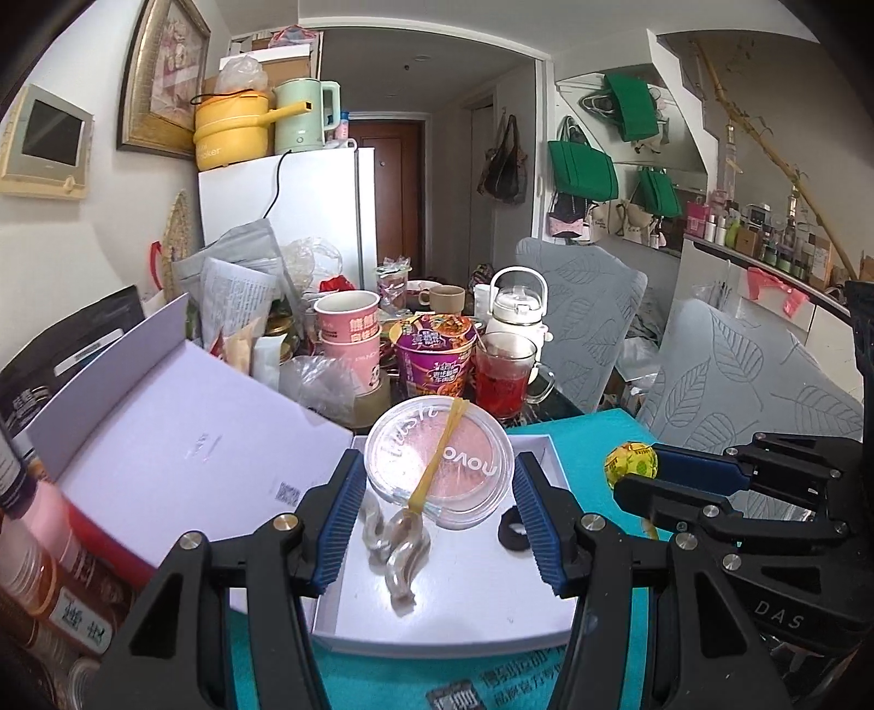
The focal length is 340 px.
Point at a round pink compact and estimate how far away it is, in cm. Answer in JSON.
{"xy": [474, 474], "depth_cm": 11.1}
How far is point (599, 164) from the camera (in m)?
1.472
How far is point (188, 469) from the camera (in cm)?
20.3
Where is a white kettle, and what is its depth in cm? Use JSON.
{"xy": [517, 309], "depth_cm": 48.7}
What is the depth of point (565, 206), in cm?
167.5
